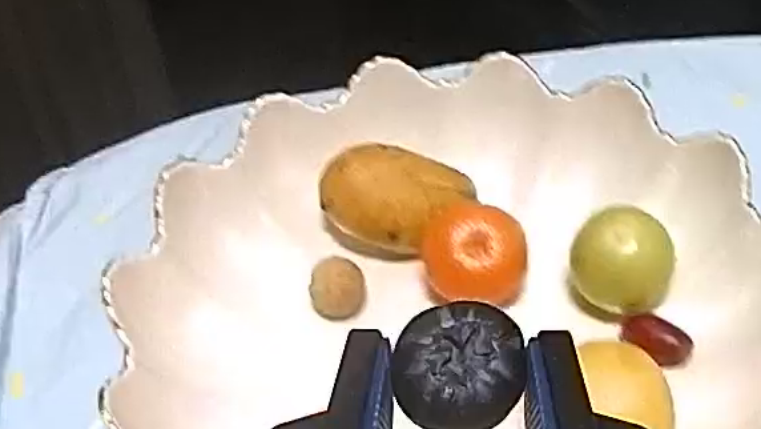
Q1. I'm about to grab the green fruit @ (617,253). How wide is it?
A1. 46 millimetres

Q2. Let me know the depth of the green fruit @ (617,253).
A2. 341 millimetres

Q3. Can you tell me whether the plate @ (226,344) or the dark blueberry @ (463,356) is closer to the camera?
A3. the dark blueberry

